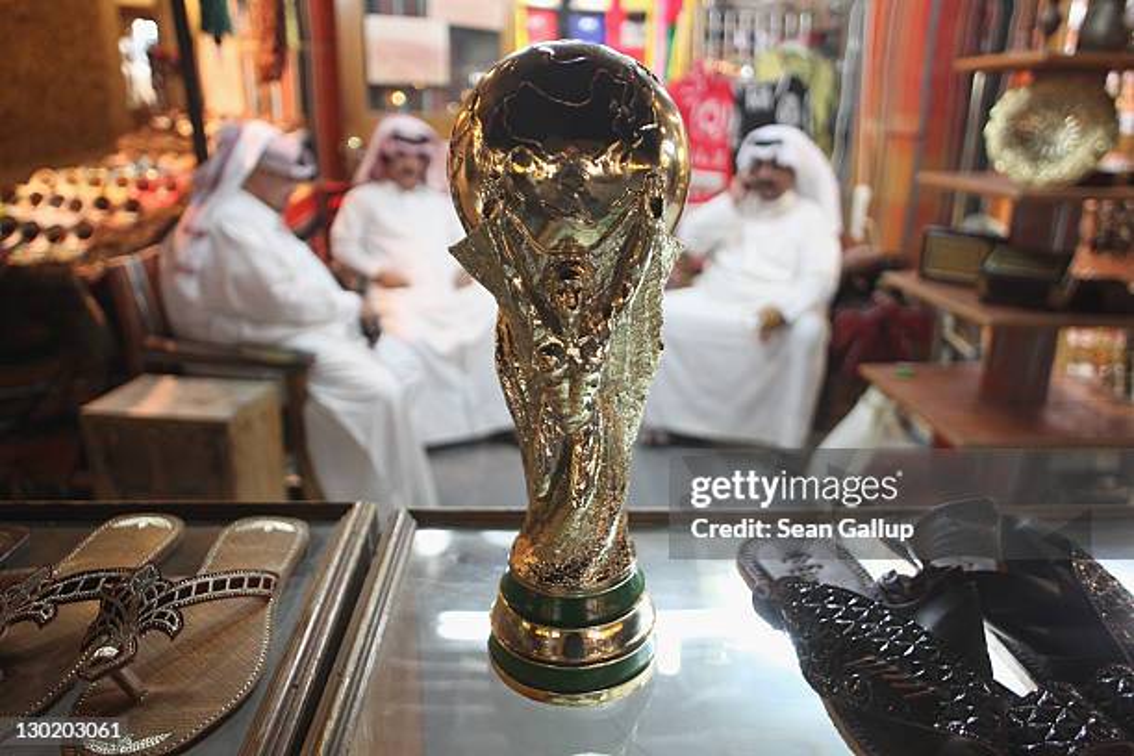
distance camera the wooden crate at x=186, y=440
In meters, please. Approximately 2.60 m
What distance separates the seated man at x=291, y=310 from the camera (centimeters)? Approximately 318 cm
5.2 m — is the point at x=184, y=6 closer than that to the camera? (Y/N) Y
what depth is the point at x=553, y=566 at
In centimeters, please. Approximately 154 cm
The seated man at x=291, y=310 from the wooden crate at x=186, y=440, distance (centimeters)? Approximately 67 cm
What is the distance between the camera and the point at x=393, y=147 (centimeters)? Approximately 400 cm
